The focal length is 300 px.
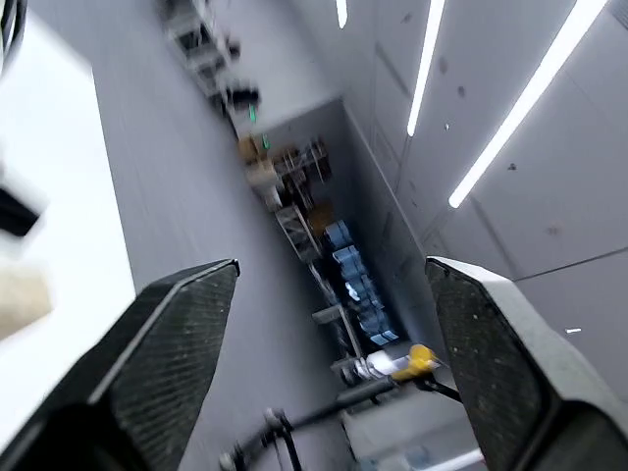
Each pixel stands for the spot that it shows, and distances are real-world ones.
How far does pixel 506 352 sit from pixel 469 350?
0.015m

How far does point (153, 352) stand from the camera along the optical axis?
60 mm

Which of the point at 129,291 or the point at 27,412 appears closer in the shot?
the point at 27,412

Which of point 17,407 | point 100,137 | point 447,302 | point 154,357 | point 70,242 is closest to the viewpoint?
point 154,357

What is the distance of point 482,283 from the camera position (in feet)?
0.229

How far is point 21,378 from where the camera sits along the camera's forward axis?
11.03 inches

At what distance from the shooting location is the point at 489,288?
0.222 ft

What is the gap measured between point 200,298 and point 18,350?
0.352 m

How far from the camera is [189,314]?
72mm

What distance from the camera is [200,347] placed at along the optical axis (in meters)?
0.078

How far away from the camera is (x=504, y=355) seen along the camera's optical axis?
0.060m

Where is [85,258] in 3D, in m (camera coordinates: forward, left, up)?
(0.417, 0.335, -0.012)

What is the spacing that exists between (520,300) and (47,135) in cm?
61.8

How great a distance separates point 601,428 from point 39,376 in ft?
1.403

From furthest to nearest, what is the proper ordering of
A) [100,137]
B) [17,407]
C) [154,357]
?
[100,137] > [17,407] > [154,357]

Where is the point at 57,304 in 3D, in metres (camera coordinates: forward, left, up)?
(0.348, 0.313, -0.064)

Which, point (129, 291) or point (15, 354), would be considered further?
point (129, 291)

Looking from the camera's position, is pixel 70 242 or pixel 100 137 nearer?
pixel 70 242

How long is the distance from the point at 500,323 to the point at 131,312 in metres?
0.077

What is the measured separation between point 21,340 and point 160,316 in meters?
0.365

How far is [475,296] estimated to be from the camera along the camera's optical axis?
0.071 m

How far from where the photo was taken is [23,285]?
320 mm

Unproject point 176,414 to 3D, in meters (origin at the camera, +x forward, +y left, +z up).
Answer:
(0.068, 0.034, -0.037)
